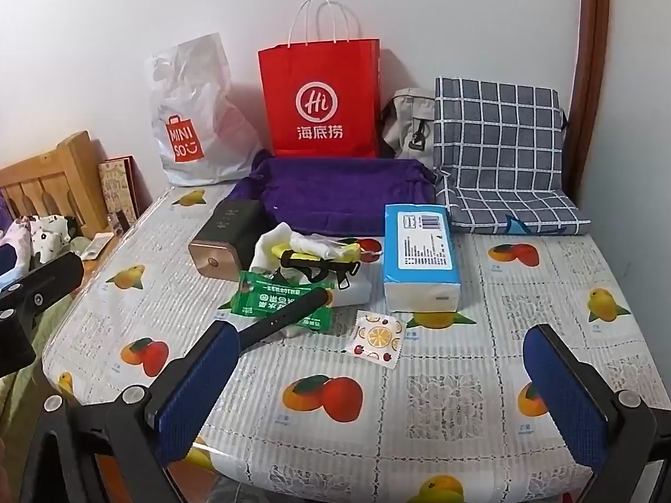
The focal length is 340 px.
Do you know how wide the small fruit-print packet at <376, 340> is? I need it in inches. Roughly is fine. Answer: Approx. 2 inches
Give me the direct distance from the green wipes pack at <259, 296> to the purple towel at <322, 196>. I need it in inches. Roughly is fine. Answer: Approx. 11 inches
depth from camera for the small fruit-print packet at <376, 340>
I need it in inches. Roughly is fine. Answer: Approx. 15 inches
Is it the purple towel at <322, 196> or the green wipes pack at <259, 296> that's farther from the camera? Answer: The purple towel
